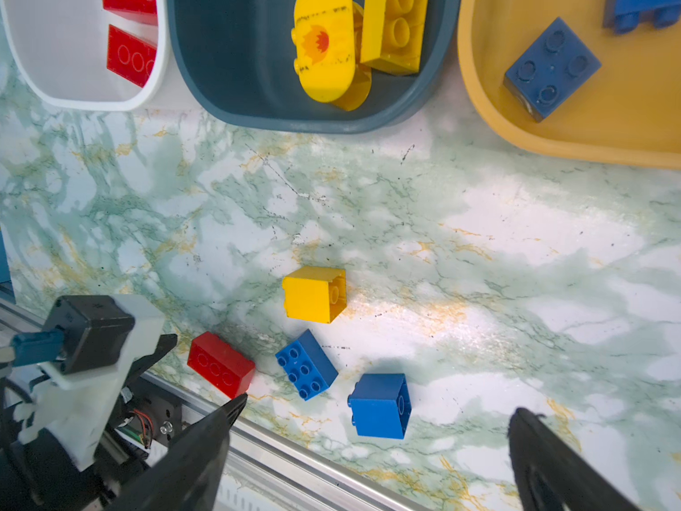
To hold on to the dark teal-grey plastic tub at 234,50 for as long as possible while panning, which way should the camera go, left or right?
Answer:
left
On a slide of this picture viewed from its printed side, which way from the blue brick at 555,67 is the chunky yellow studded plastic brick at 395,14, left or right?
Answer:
left
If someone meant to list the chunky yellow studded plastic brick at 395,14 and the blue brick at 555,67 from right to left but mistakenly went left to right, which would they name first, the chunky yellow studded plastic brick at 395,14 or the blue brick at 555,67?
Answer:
the chunky yellow studded plastic brick
